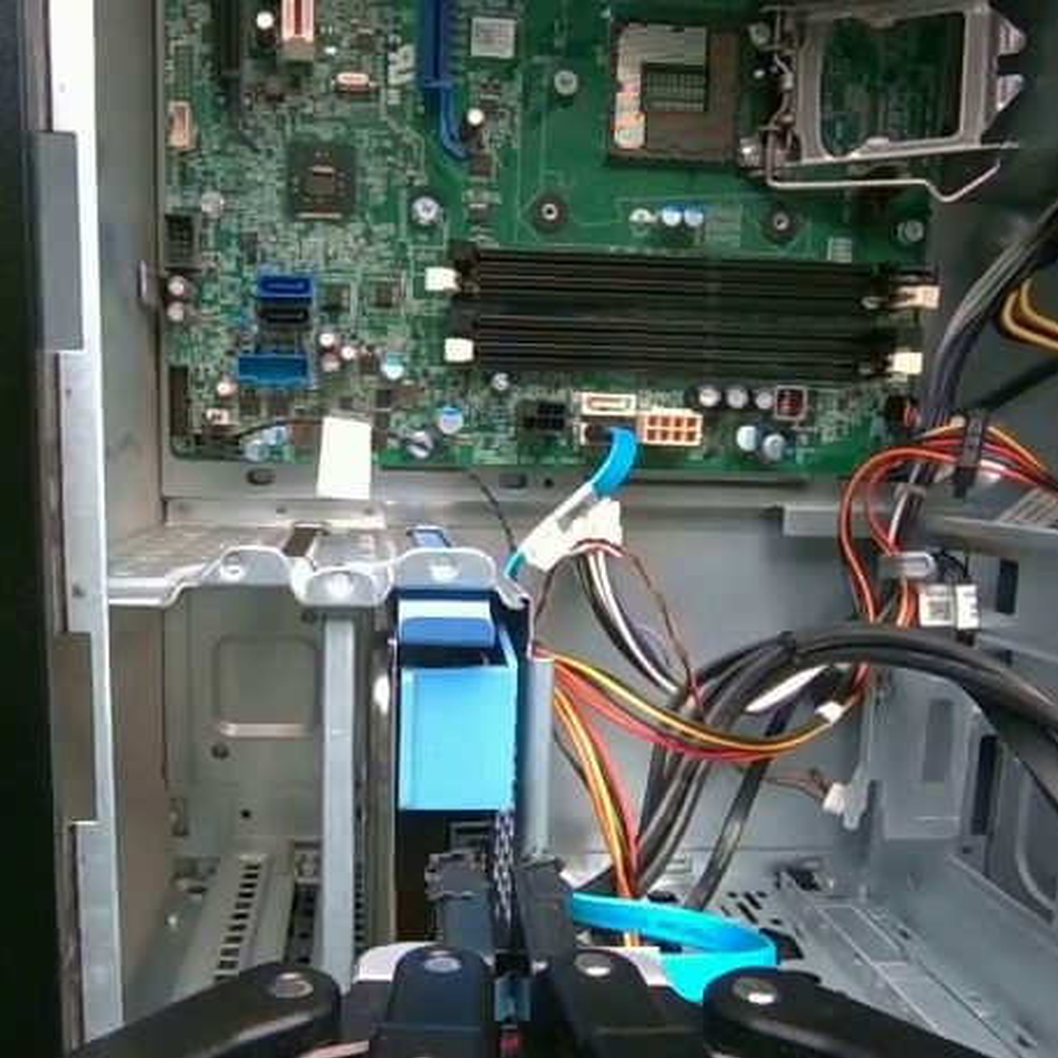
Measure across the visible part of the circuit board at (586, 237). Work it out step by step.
True size ≈ 24.3 cm
Opposite edges: (168, 237), (922, 237)
Apparent size = 922 − 168 = 754 px
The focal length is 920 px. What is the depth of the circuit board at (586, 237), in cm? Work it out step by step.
Distance from the camera = focal length × true size / apparent size = 920 × 24.3 / 754 = 29.6 cm
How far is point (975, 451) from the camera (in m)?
0.270
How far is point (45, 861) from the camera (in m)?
0.148
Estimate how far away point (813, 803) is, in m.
0.343
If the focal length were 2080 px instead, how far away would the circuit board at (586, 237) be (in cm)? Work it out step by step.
Distance from the camera = focal length × true size / apparent size = 2080 × 24.3 / 754 = 67.0 cm
